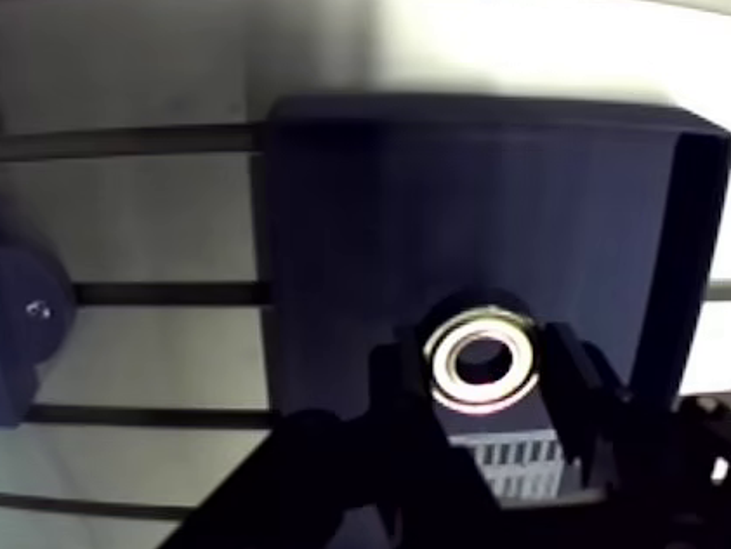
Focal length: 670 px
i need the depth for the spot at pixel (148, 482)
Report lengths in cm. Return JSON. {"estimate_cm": 24.0}
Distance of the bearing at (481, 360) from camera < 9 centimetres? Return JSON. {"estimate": false}
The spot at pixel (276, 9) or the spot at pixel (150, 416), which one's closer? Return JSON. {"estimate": "spot at pixel (276, 9)"}
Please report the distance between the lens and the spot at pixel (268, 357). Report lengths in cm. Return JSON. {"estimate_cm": 21.6}
